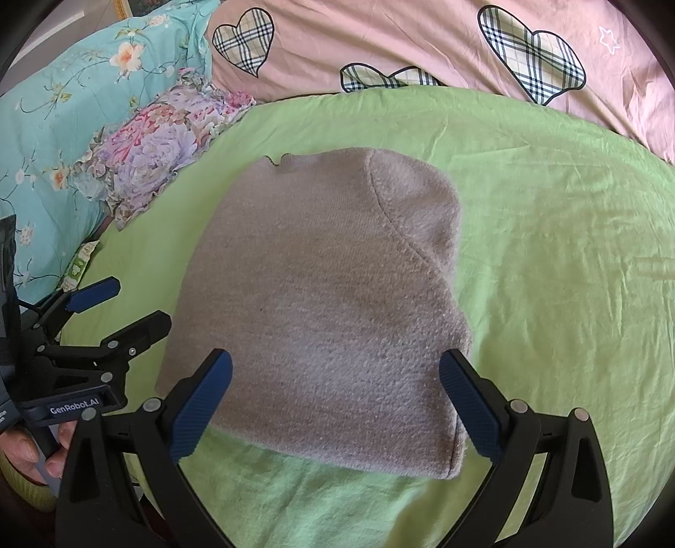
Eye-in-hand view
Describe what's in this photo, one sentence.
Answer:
A folded greyish-brown knit garment lies on a light green sheet, with black gripper jaws with blue pads in front, a second gripper at the left, and floral and heart-patterned fabrics behind.
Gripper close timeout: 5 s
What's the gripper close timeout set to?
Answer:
The gripper close timeout is 5 s.
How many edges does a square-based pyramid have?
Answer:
A square-based pyramid has 8 edges.
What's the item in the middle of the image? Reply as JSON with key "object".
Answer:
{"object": "folded knit garment"}
So how far away from us is the sweater at (321, 304) in this picture in cm?
Answer:
16.0
camera-to-surface at (132, 183) minus camera-to-green sheet at (549, 253) in cm?
Answer:
21.8
Depth estimate for the surface at (333, 101), please. (Unit: cm)
Answer:
42.8
